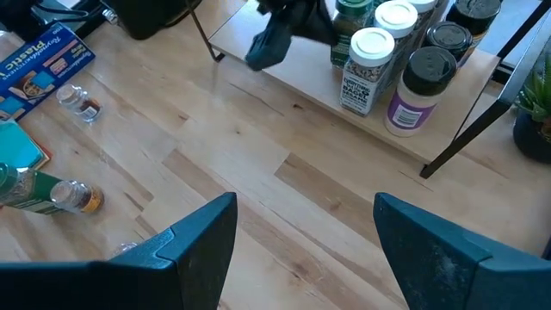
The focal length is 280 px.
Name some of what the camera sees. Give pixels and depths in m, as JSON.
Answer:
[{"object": "pale wood shelf", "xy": [301, 82], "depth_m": 0.413}]

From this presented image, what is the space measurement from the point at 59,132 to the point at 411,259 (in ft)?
1.972

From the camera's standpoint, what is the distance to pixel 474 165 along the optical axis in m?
0.379

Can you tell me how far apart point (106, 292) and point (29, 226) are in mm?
537

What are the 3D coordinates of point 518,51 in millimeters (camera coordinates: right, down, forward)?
(346, -153, 401)

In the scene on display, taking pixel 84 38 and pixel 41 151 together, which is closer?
pixel 41 151

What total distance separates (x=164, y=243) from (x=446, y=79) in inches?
11.28

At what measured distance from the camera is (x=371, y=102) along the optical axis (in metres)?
0.347

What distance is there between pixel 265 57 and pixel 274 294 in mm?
281

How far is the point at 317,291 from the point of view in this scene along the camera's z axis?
1.121 feet

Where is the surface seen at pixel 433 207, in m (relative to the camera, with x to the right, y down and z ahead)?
(0.201, 0.068, 0.364)

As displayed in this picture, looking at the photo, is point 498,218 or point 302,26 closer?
point 302,26

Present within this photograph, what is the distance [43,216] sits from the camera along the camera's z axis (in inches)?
16.86

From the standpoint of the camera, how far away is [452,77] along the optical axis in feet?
0.866

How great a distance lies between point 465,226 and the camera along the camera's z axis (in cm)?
35.0

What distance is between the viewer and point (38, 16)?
521 millimetres

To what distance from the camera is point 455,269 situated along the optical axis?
6.4cm

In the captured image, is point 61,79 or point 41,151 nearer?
point 41,151
